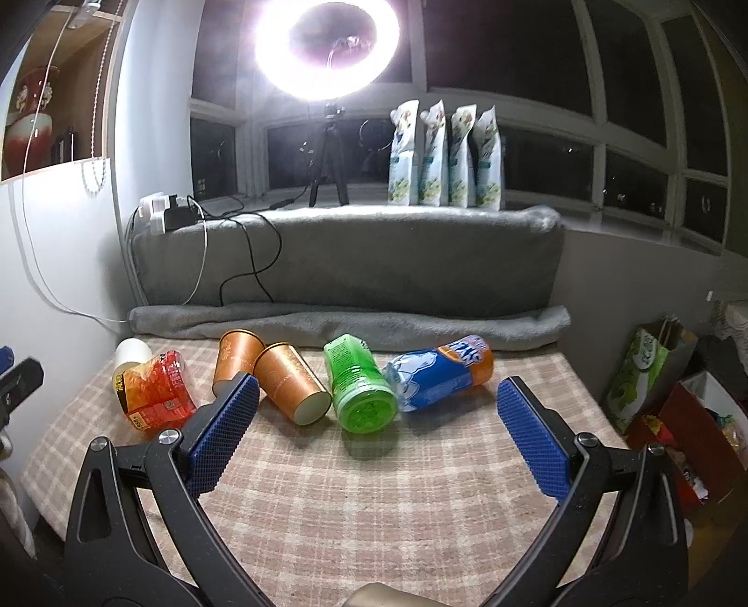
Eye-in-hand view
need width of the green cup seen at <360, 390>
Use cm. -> About 5.7 cm.
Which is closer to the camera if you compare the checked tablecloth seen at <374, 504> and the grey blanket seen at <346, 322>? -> The checked tablecloth.
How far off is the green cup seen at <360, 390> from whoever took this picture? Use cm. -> About 26.1 cm.
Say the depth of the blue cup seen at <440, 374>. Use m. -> About 0.294 m.
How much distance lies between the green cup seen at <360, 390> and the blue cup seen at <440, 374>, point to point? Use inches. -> About 3.5 in.
